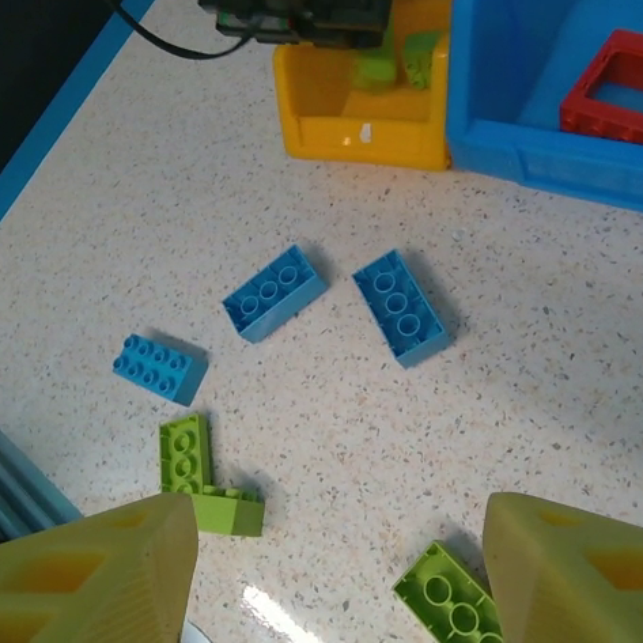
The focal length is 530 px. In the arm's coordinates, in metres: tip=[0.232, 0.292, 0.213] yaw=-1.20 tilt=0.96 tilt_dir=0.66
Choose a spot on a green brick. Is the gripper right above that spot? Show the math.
Green brick: pixel (447, 601)
Where the gripper would land: (493, 552)
Error right in the picture ≈ -0.020 m
Error up in the picture ≈ -0.021 m
Picture right, in the arm's axes = (cos(yaw), sin(yaw)) = (cos(-1.20), sin(-1.20)) = (0.362, -0.932)
Picture up, in the arm's axes = (-sin(yaw), cos(yaw)) = (0.932, 0.362)
Move = error right * picture right + error up * picture up = -0.020 * (0.362, -0.932) + (-0.021) * (0.932, 0.362) = (-0.027, 0.011) m
New position = tip + move = (0.232, 0.292) + (-0.027, 0.011) = (0.205, 0.303) m
Distance to move = sqrt((-0.027)^2 + 0.011^2) = 0.029 m
Lined up (within 0.02 m)? 0.029 >= 0.02, so no
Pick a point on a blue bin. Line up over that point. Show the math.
Blue bin: pixel (524, 45)
Where the gripper would land: (493, 552)
Error right in the picture ≈ 0.060 m
Error up in the picture ≈ 0.271 m
Picture right, in the arm's axes = (cos(yaw), sin(yaw)) = (cos(-1.20), sin(-1.20)) = (0.362, -0.932)
Picture up, in the arm's axes = (-sin(yaw), cos(yaw)) = (0.932, 0.362)
Move = error right * picture right + error up * picture up = 0.060 * (0.362, -0.932) + 0.271 * (0.932, 0.362) = (0.274, 0.042) m
New position = tip + move = (0.232, 0.292) + (0.274, 0.042) = (0.506, 0.334) m
Distance to move = sqrt(0.274^2 + 0.042^2) = 0.277 m
Lined up already (within 0.02 m)? 0.277 >= 0.02, so no
